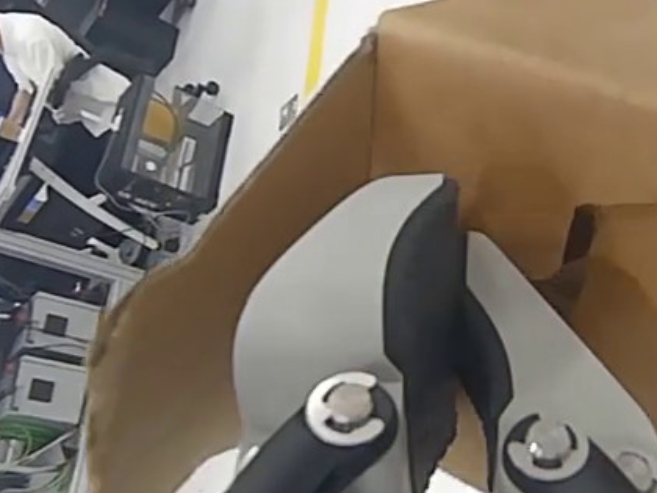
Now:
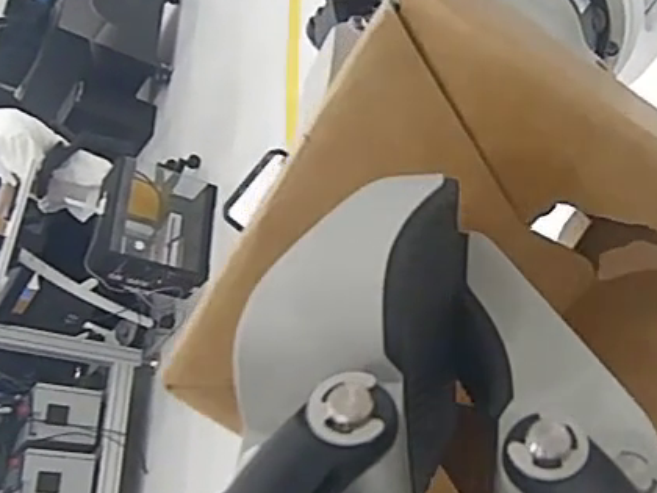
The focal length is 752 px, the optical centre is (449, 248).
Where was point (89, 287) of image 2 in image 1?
[98, 202]
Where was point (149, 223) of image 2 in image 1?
[162, 144]
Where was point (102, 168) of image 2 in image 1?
[120, 84]
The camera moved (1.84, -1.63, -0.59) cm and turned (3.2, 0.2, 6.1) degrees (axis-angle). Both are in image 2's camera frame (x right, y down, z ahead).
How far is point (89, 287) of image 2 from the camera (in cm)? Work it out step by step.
In image 1: (98, 202)
Lens distortion: small
With the camera's turn undone = (98, 202) rotated by (-3.2, -0.2, -6.1) degrees = (94, 282)
Shift in x = 94 - 89 = 5 px, too small to triangulate
Estimated depth ≈ 311.5 cm
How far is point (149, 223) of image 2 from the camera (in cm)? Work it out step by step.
In image 1: (162, 144)
Lens distortion: small
With the camera's turn undone = (162, 144) rotated by (-3.2, -0.2, -6.1) degrees = (153, 217)
Shift in y = 217 - 223 = -6 px, too small to triangulate
Estimated depth ≈ 310.1 cm
